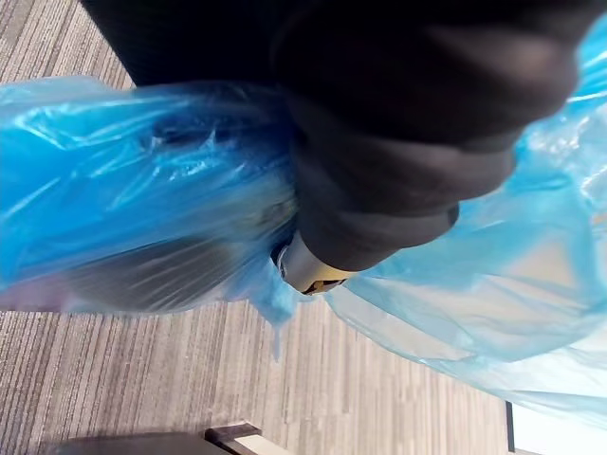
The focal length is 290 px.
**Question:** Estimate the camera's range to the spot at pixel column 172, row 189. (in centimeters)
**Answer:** About 9 centimeters

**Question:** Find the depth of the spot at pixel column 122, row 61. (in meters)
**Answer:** About 0.08 meters

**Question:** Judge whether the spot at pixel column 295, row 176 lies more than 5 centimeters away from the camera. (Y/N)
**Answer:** Y

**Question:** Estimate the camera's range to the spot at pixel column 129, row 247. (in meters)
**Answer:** About 0.10 meters

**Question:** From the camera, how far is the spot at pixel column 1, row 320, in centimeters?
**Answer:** About 36 centimeters

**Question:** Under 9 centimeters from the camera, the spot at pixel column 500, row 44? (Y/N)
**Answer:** Y

